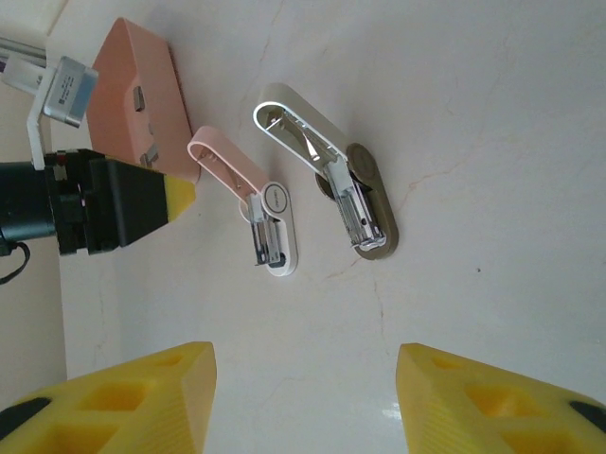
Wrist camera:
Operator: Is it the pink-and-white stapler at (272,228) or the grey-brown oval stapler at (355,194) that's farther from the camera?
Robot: the pink-and-white stapler
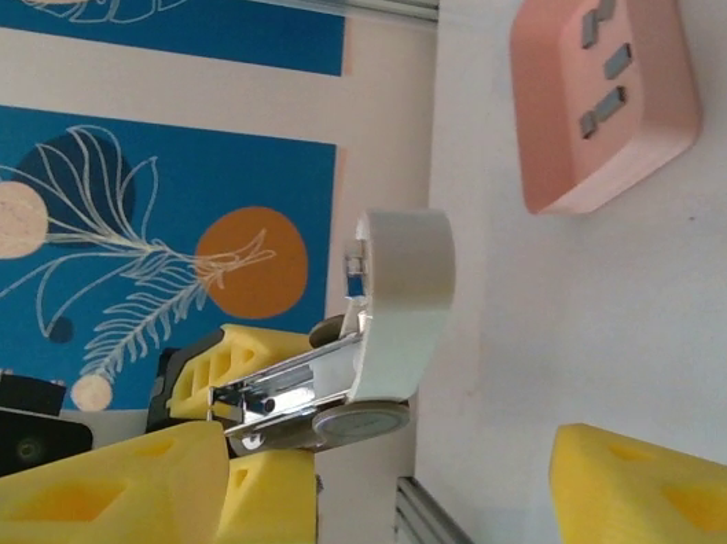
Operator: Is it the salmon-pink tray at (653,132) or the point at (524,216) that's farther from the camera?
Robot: the point at (524,216)
